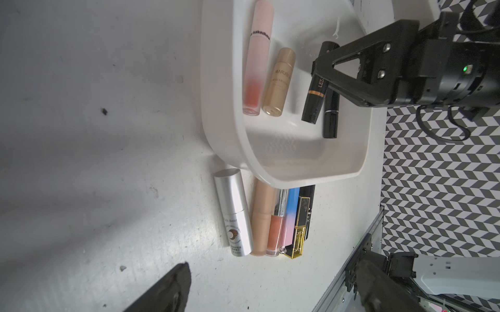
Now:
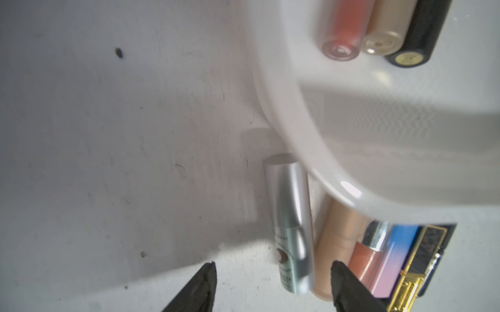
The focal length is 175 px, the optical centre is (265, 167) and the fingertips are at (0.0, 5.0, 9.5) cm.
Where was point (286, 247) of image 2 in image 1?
[235, 226]
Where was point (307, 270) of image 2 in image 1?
[249, 239]
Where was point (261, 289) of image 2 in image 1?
[218, 269]
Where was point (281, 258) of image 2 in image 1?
[232, 235]
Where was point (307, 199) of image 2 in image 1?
[244, 194]
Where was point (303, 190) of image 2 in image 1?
[241, 189]
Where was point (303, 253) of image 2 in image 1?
[246, 228]
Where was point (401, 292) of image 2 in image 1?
[297, 239]
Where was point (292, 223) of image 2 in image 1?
[237, 210]
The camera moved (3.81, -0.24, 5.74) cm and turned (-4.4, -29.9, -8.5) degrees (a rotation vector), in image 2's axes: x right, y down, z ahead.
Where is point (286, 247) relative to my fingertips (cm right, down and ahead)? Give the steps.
Same point in image 1: (235, 226)
Lens distortion: small
With the camera's turn undone = (235, 226) rotated by (4.4, 29.9, 8.5) degrees = (321, 215)
Shift in x = 321 - 286 = 35 px
Pixels from centre = 321 - 265 = 56 px
Depth = (focal length * move right - pixels from centre * move ahead) / shift = (175 * 3.81 - 56 * 5.74) / 35 = (666.75 - 321.44) / 35 = 345.31 / 35 = 9.9 cm
Right of the camera: about 1.1 cm
Down from the camera: about 4.2 cm
Offset = (right, down, depth) - fingertips = (1.1, 4.2, 9.9) - (0.0, 5.0, 9.5) = (1.1, -0.8, 0.4) cm
Between the fingers? maybe
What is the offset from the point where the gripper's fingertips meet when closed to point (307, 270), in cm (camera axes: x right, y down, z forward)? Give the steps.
Same point in image 1: (249, 239)
Lens distortion: small
With the camera's turn undone = (249, 239) rotated by (4.4, 29.9, 8.5) degrees = (333, 232)
Shift in y = 232 - 270 = -38 px
Pixels from centre = 232 - 167 = 65 px
Depth = (focal length * move down - pixels from centre * move ahead) / shift = (175 * (-0.24) - 65 * 5.74) / (-38) = (-42 - 373.1) / (-38) = -415.1 / (-38) = 10.9 cm
Right of the camera: about 2.6 cm
Down from the camera: about 6.0 cm
Offset = (right, down, depth) - fingertips = (2.6, 6.0, 10.9) - (0.0, 5.0, 9.5) = (2.6, 1.0, 1.4) cm
Between the fingers? maybe
